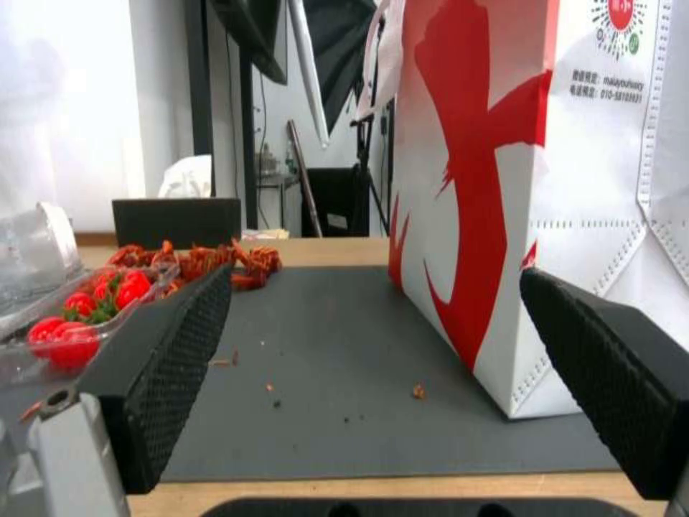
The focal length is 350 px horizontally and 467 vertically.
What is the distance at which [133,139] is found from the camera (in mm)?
746

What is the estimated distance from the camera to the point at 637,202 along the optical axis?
0.207 m

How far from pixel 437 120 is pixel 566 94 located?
0.343 ft

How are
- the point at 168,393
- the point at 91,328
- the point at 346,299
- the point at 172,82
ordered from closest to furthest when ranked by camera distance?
the point at 168,393 < the point at 91,328 < the point at 346,299 < the point at 172,82

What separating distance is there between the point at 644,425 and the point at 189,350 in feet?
0.351

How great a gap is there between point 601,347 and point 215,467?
0.191 meters

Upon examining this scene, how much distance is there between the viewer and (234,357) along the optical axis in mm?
311

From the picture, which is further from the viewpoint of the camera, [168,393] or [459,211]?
[459,211]

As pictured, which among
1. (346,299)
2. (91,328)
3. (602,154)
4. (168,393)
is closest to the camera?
(168,393)

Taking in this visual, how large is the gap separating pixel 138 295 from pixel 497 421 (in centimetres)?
34.8

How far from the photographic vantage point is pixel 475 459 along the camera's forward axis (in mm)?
189

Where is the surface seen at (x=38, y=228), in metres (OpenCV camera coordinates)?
(-0.385, -0.028, 0.436)

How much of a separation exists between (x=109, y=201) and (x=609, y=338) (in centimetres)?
88.6

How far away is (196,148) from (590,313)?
95.0 centimetres

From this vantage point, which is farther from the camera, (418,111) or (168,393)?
(418,111)

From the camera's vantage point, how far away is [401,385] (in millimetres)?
257

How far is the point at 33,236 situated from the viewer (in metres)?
0.432

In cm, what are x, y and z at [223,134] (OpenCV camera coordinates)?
(-36.9, -28.6, 106.7)

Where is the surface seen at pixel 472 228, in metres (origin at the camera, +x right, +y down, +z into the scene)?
(0.091, -0.016, 0.244)

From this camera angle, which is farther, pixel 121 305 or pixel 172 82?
pixel 172 82

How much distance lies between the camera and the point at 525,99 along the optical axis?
193 mm

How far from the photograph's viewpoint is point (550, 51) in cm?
18.2

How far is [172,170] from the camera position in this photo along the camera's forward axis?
741 mm
